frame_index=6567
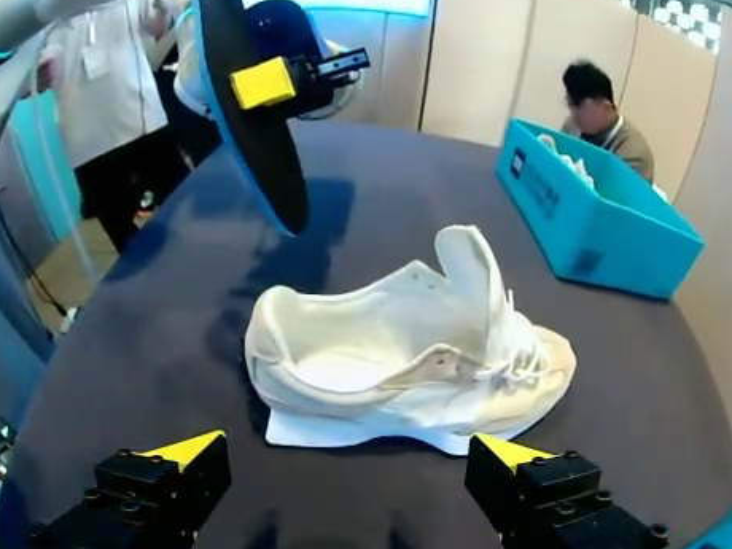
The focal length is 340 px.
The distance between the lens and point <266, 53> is 22.4 cm.
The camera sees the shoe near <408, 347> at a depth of 27.1 cm.
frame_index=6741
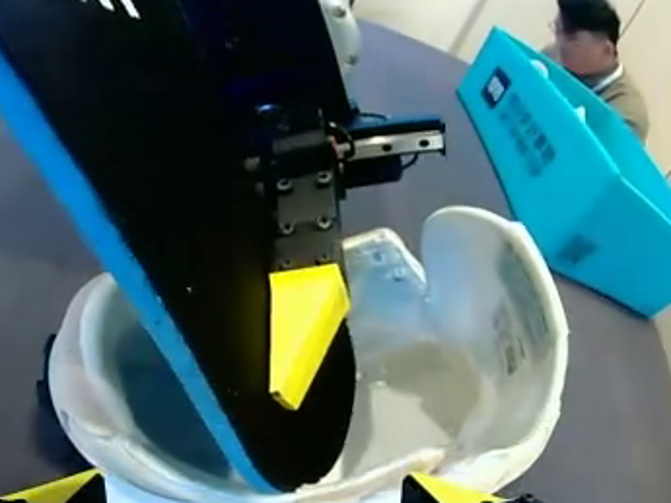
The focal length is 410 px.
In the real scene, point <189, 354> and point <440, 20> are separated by 220.7 cm, point to point.
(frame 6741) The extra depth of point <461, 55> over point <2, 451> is 182.9 cm.
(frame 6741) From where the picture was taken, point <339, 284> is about 11.6 cm away.
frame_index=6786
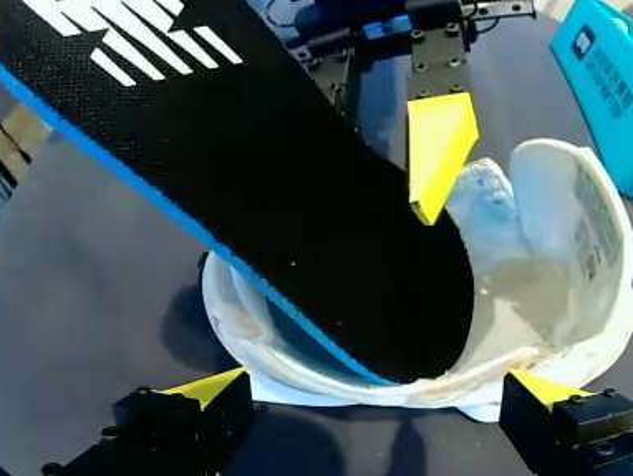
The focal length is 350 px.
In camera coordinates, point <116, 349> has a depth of 20.2 cm.
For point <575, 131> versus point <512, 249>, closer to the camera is point <512, 249>.
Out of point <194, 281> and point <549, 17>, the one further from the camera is point <549, 17>.
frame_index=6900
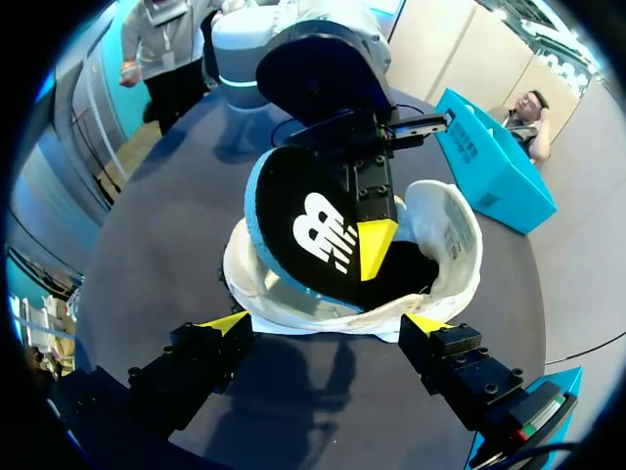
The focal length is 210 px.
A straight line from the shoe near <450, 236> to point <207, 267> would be 23.4 cm long.
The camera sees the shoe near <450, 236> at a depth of 11.6 cm.
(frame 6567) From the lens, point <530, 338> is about 22.8 cm away.
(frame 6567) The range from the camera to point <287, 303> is 21.4 cm.
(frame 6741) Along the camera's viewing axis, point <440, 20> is 181.1 cm out.
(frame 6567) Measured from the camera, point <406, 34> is 151.4 cm away.
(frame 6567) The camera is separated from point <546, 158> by 47.3 cm.
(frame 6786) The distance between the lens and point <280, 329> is 12.0 cm.
